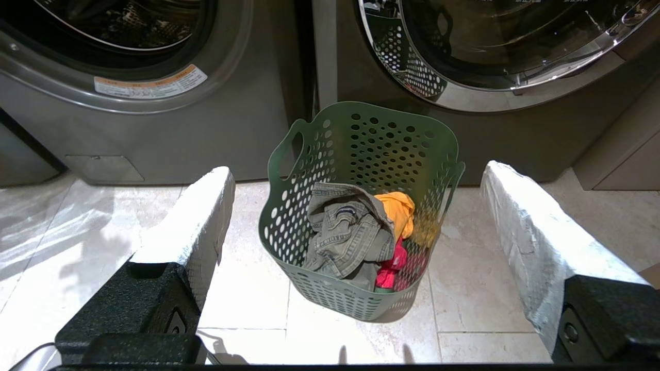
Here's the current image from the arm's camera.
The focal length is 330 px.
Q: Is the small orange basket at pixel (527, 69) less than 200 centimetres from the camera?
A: can't see any small orange basket
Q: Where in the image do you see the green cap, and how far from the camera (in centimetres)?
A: green cap not found
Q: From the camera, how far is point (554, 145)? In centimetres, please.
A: 80.5 centimetres
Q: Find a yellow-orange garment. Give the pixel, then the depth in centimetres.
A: (399, 208), 79.1 centimetres
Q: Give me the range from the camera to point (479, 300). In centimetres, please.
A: 77.1 centimetres
